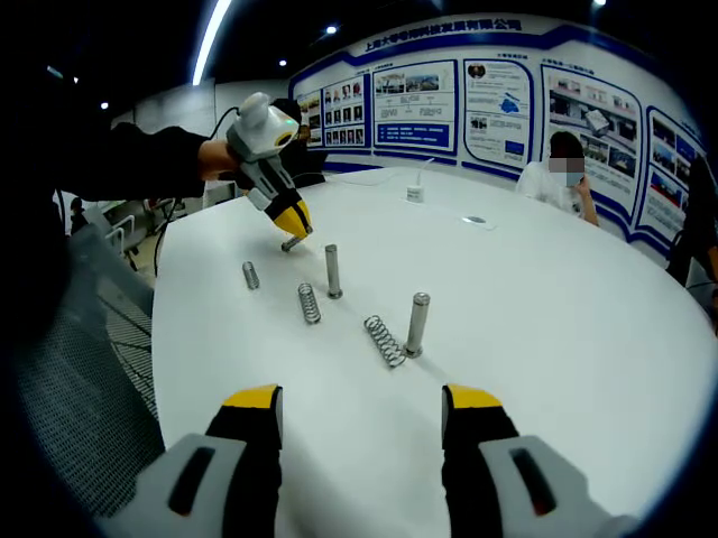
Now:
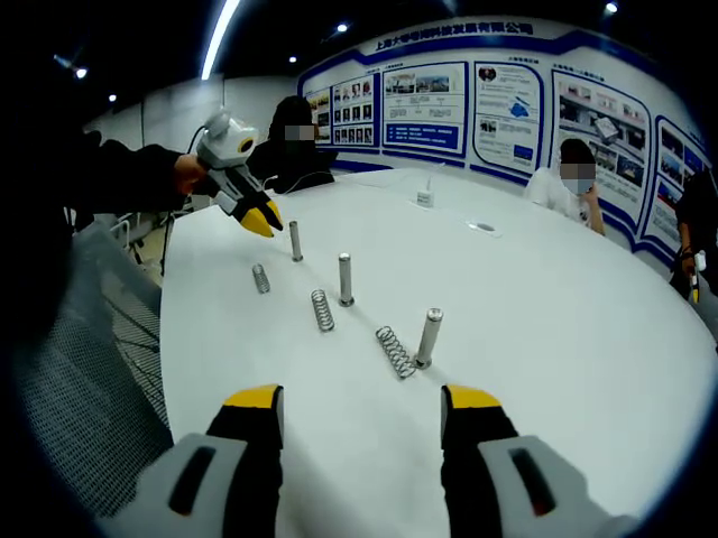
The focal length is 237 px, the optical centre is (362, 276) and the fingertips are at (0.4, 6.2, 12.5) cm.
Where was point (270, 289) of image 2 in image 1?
[260, 285]
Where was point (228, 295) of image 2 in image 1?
[219, 292]
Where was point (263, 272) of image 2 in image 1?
[252, 269]
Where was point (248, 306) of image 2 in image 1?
[238, 303]
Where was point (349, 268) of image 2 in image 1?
[336, 259]
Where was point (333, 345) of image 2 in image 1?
[322, 338]
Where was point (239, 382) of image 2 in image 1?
[234, 381]
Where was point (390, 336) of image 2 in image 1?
[379, 325]
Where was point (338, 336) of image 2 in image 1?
[325, 328]
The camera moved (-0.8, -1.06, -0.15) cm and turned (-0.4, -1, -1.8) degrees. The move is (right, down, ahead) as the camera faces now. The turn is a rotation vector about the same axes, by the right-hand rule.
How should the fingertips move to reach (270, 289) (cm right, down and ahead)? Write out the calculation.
In image 1: (260, 285)
Lens distortion: small
With the camera's turn undone = (260, 285) rotated by (0.4, 1, 1.8) degrees = (265, 280)
Shift in y = 280 - 289 = -9 px, too small to triangulate
Depth ~ 27.6 cm
Right of the camera ~ -11.4 cm
Down from the camera ~ 1.5 cm
Offset = (right, down, depth) - fingertips = (-11.4, 1.5, 27.6) - (0.4, 6.2, 12.5) = (-11.8, -4.7, 15.1) cm
Between the fingers? no
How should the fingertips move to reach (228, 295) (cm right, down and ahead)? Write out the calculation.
In image 1: (219, 292)
Lens distortion: too large to triangulate
Depth ~ 26.4 cm
Right of the camera ~ -17.0 cm
Down from the camera ~ 2.3 cm
Offset = (right, down, depth) - fingertips = (-17.0, 2.3, 26.4) - (0.4, 6.2, 12.5) = (-17.4, -3.9, 13.9) cm
Between the fingers? no
